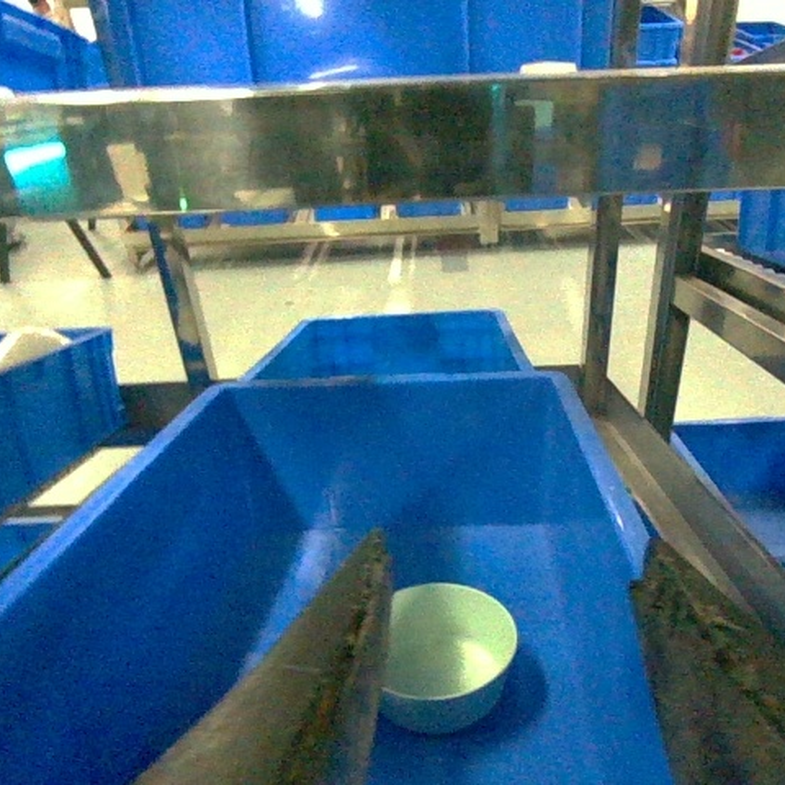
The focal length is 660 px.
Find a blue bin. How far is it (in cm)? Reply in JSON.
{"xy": [457, 342], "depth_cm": 112.4}
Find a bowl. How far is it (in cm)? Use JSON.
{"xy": [452, 633], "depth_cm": 52.8}
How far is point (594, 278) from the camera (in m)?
1.033
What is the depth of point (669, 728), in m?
0.086
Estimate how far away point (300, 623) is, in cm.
7.7
